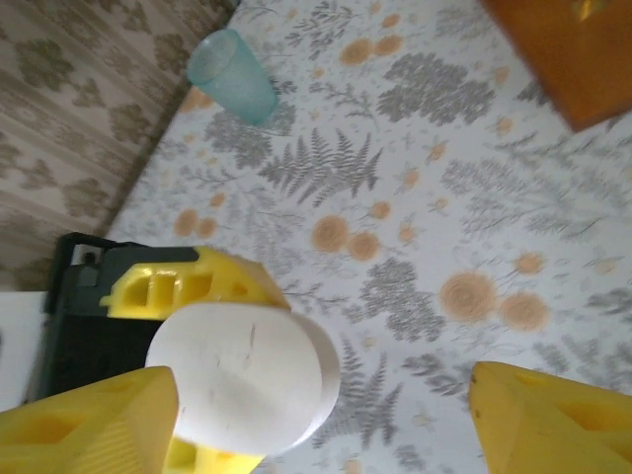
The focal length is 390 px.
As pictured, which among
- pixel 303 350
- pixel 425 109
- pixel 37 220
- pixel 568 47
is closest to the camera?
pixel 303 350

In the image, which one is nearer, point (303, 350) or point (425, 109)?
point (303, 350)

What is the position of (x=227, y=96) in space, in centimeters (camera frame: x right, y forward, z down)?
(-10.7, 45.0, -16.4)

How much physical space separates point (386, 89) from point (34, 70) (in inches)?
18.68

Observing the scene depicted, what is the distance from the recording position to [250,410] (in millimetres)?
103

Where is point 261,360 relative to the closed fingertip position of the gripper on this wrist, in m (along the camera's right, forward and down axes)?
(-0.017, 0.011, -0.002)

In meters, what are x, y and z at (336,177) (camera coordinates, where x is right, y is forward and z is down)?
(0.019, 0.420, -0.065)

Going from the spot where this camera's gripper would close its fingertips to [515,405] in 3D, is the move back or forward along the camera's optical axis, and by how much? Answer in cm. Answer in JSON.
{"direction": "back", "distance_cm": 1.9}

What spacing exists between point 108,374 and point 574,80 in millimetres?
391

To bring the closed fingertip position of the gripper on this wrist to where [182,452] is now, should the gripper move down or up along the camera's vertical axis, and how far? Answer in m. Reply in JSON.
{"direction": "down", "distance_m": 0.033}

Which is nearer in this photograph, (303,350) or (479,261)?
(303,350)

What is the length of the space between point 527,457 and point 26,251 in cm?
69.0

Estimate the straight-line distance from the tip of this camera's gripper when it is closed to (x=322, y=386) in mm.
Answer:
7

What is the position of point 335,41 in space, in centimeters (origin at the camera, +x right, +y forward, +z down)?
(2.1, 49.9, -25.3)

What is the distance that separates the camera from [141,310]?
5.32 inches

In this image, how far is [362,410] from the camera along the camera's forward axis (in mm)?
321

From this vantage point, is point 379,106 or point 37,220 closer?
point 379,106

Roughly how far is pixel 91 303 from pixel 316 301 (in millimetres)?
254

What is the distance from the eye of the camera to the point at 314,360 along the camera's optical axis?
0.101m

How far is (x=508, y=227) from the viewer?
319 millimetres

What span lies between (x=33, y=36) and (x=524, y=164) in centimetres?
61.9

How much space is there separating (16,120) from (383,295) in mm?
542

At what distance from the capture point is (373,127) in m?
0.420

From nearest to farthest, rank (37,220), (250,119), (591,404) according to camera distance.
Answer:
(591,404), (250,119), (37,220)

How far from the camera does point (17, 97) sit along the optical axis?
20.16 inches

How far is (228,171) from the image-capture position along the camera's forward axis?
50.5cm

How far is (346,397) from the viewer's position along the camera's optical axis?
1.087 feet
